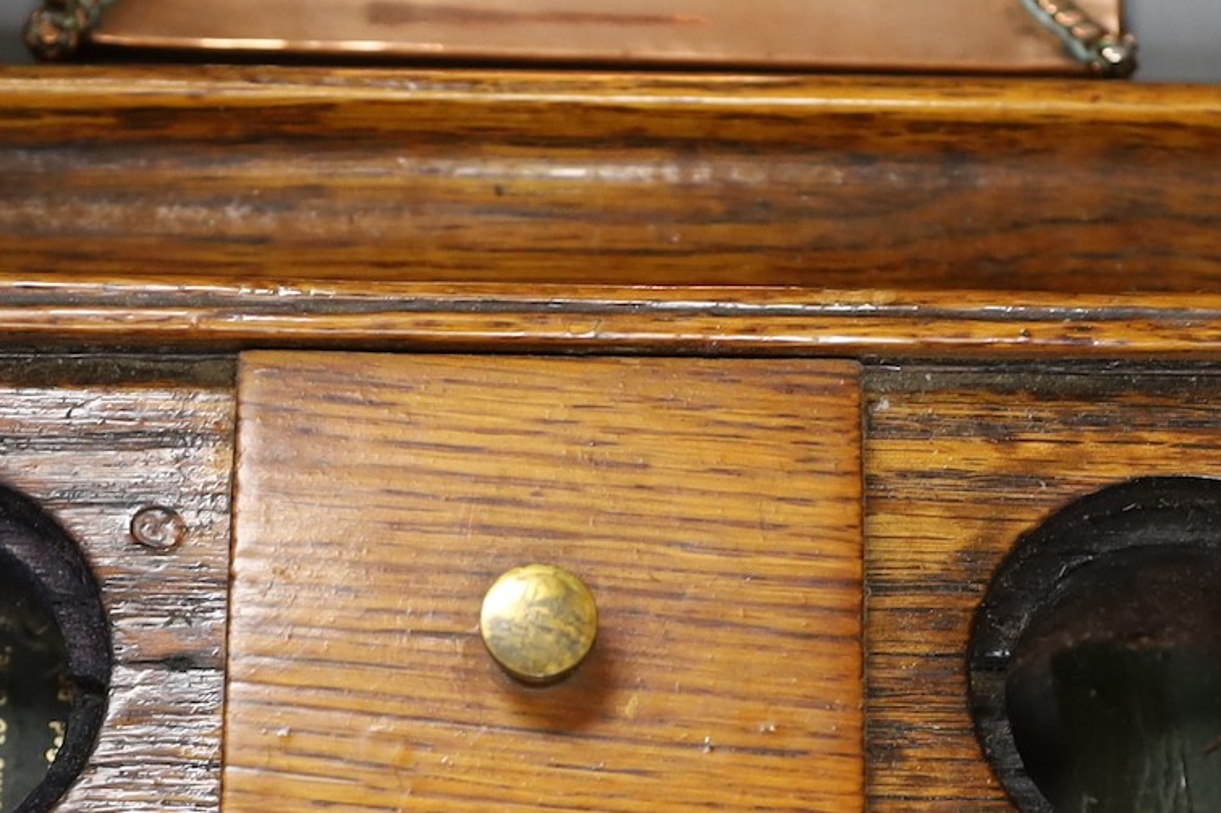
> Camera distance of the central wooden panel @ [586, 758], in centimetres? Reply in plain English.
The central wooden panel @ [586, 758] is at a depth of 39.9 cm.
